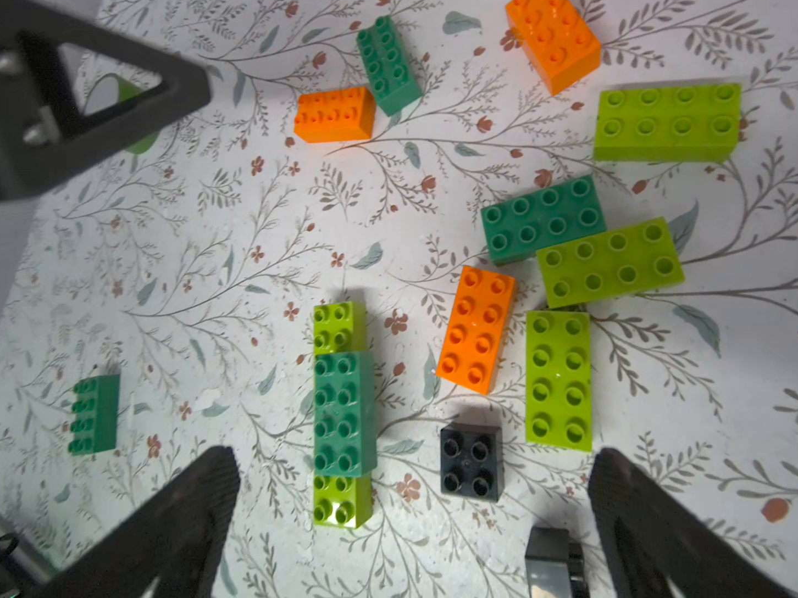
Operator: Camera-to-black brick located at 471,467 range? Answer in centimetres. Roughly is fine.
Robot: 20 centimetres
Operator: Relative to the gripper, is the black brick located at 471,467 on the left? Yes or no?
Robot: no
